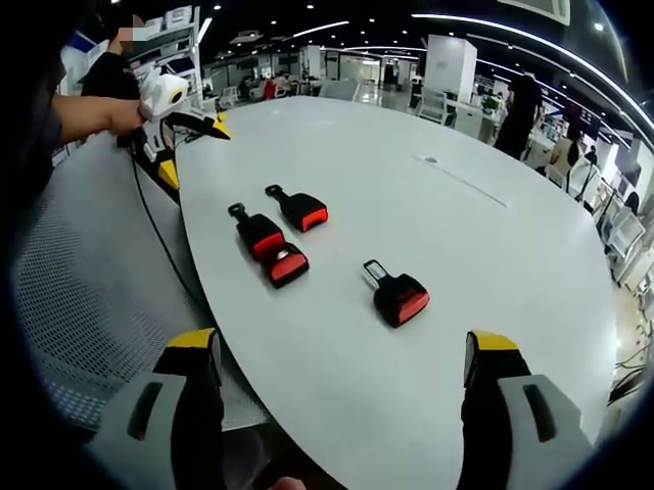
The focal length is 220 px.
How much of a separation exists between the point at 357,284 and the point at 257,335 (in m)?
0.133

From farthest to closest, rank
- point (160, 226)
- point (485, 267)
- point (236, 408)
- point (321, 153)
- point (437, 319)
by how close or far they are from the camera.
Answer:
point (321, 153) > point (160, 226) > point (485, 267) > point (437, 319) > point (236, 408)

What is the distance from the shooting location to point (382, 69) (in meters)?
3.761

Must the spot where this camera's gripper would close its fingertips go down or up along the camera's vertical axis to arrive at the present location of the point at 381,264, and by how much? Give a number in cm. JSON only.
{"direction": "up", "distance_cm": 3.4}

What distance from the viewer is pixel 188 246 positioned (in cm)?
30.8

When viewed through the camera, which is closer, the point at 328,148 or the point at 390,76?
the point at 328,148

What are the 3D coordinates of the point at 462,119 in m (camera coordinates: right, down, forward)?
(1.991, -1.943, 2.533)

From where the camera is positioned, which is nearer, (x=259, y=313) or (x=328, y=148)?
(x=259, y=313)

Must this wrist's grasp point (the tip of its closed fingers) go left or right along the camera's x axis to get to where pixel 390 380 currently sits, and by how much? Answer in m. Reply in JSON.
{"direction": "right", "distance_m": 0.051}

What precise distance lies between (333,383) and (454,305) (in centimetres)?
17.5

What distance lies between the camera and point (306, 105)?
1099 mm

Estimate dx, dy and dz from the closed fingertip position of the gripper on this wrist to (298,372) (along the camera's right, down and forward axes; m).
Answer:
(-0.039, 0.063, 0.057)

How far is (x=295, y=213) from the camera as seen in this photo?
31.6 cm

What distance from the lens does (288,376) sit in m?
0.179

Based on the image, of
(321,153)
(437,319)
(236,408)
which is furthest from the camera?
(321,153)

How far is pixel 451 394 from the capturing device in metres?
0.160

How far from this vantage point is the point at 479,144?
2.724 feet

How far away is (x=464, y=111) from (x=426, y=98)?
0.682 metres

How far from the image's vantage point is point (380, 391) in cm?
17.0

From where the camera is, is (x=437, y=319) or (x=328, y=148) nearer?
(x=437, y=319)

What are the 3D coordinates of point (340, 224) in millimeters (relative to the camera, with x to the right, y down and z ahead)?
(10, -33, 345)

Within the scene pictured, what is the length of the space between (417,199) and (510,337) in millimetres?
312

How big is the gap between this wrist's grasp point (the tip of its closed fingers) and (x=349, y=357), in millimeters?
89

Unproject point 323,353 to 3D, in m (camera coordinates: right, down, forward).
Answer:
(-0.011, 0.110, 0.199)

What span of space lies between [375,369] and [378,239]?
0.190 metres

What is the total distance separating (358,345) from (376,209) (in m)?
0.244

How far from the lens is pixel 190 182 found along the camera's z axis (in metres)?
0.458
